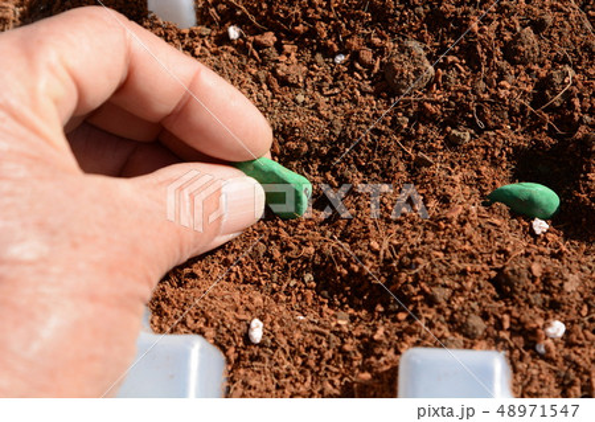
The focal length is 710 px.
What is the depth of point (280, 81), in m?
0.197
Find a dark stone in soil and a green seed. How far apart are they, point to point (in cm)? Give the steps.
Dark stone in soil: at (409, 68), depth ≈ 19.0 cm
Green seed: at (279, 187), depth ≈ 18.3 cm
Offset across the image ≈ 4.7 cm
Depth offset = 19.0 − 18.3 = 0.7 cm
Straight-line distance = √(offset across the image² + depth offset²) = √(4.7² + 0.7²) = 4.8 cm
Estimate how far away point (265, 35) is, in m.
0.200
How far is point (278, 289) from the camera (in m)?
0.180
